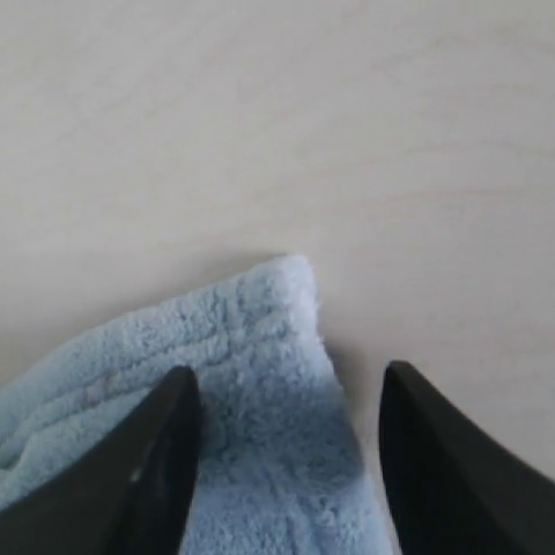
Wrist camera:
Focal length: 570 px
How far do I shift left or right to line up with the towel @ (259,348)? Something like 6 millimetres to the left.
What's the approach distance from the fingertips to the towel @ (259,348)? I'd say 8 millimetres.
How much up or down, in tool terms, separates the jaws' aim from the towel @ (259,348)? Nudge it 10 millimetres up.
